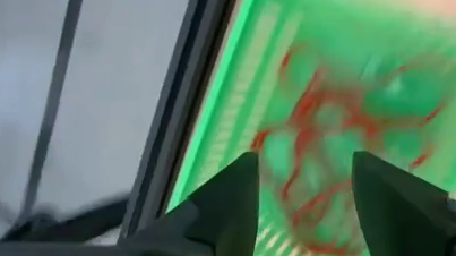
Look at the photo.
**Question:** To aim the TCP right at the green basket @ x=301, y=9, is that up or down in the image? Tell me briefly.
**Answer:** Camera frame says up.

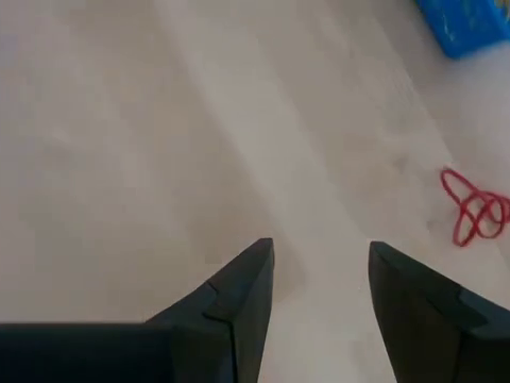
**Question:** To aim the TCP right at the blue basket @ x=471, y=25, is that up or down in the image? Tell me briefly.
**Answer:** Camera frame says up.

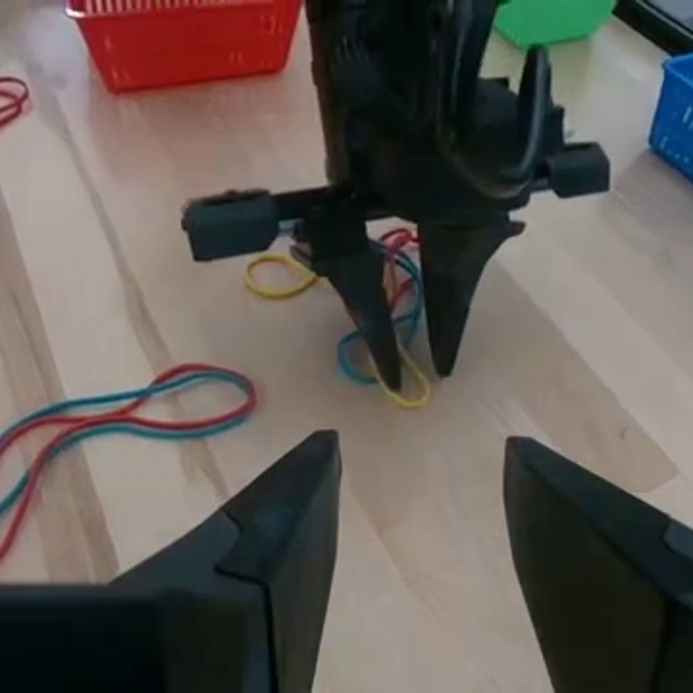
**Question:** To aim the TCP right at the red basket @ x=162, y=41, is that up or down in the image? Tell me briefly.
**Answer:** Camera frame says up.

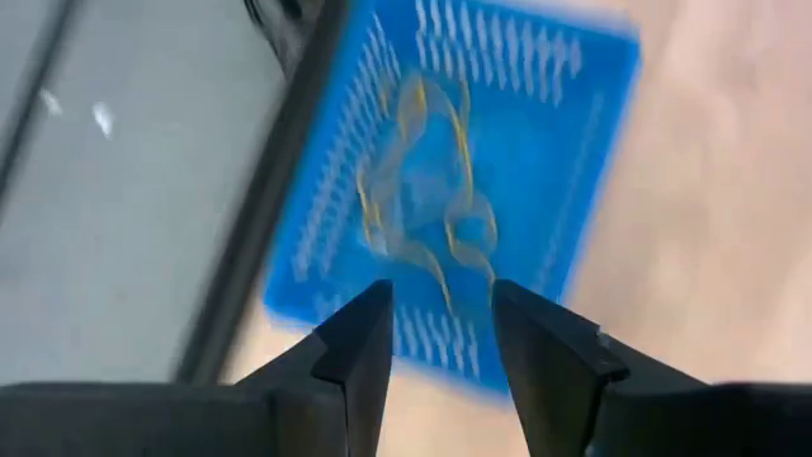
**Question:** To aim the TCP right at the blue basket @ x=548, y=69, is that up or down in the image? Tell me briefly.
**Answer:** Camera frame says up.

